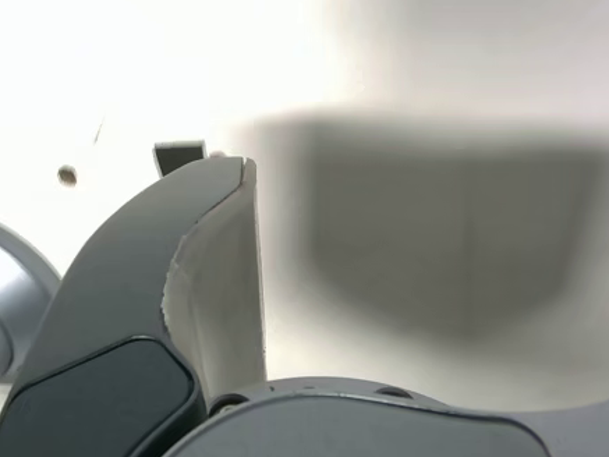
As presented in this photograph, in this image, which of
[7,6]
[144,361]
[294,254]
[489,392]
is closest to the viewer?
[144,361]

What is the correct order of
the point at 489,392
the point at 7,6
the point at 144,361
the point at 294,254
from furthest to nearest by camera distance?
the point at 489,392 → the point at 294,254 → the point at 7,6 → the point at 144,361

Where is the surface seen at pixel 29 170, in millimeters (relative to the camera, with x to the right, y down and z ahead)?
(-111, -23, 210)

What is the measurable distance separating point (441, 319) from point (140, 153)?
0.443ft

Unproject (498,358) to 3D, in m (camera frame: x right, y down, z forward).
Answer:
(0.078, 0.053, 0.232)

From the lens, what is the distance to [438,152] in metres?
0.185

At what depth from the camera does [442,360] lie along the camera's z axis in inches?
9.32

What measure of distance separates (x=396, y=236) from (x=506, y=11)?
8.3 cm

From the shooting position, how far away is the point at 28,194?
217mm

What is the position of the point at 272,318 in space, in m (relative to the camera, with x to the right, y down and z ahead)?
(-0.014, 0.039, 0.237)

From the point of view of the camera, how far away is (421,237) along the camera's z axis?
0.204 m

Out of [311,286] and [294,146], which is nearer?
[294,146]

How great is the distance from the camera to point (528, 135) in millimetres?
178

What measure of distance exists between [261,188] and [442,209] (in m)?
0.065

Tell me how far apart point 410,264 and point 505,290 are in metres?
0.036

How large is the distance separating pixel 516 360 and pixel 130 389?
7.83 inches

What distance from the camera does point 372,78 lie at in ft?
0.568

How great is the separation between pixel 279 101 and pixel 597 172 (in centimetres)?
10.4

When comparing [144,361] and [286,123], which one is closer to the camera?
[144,361]

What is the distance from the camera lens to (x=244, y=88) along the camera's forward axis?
0.590ft

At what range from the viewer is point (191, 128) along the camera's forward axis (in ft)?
0.626

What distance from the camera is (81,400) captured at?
0.215ft
